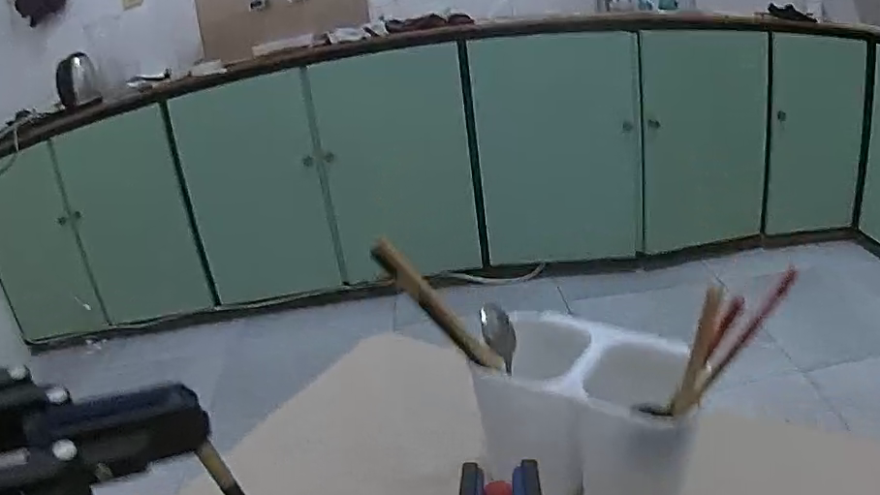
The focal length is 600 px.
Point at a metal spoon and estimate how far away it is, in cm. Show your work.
Pixel: (498, 333)
Endpoints: (484, 305), (512, 360)
Size in the image = sqrt((512 - 484)^2 + (360 - 305)^2) = 62 px
Actual size: about 4.2 cm
Distance from the camera = focal length * actual size / size in the image = 600 * 4.2 / 62 = 40.6 cm
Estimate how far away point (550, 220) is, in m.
1.74
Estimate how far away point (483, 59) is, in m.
1.49
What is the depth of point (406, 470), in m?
0.47
